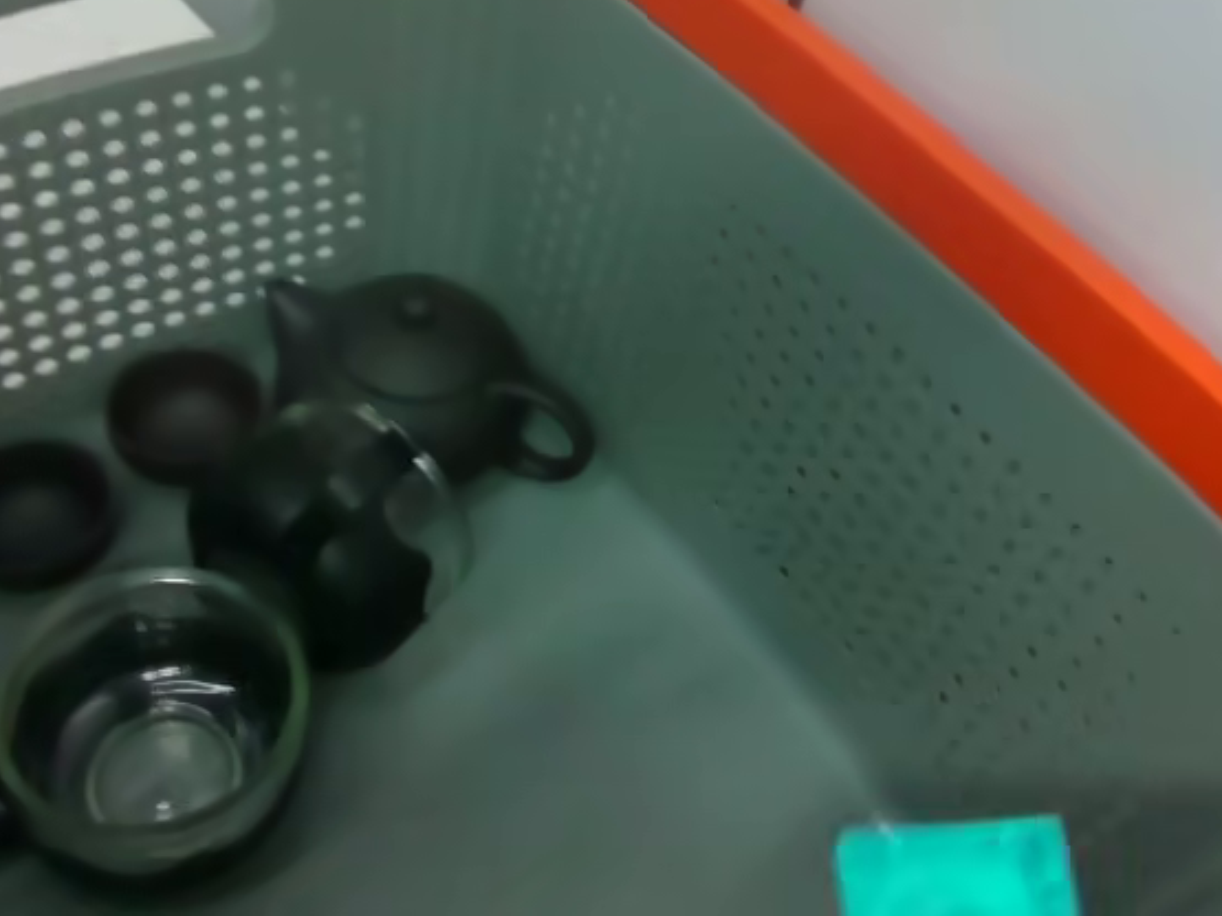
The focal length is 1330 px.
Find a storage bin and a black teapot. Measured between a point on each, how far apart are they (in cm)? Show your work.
Storage bin: pixel (928, 540), depth ~ 34.6 cm
Black teapot: pixel (410, 344), depth ~ 41.1 cm
Offset in the image plane ~ 15.6 cm
Depth offset = 41.1 - 34.6 = 6.5 cm
Total distance = sqrt(offset in the image plane**2 + depth offset**2) = sqrt(15.6**2 + 6.5**2) = 16.9 cm
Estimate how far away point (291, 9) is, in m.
0.364
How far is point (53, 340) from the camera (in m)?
0.392
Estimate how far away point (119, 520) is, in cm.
40.1
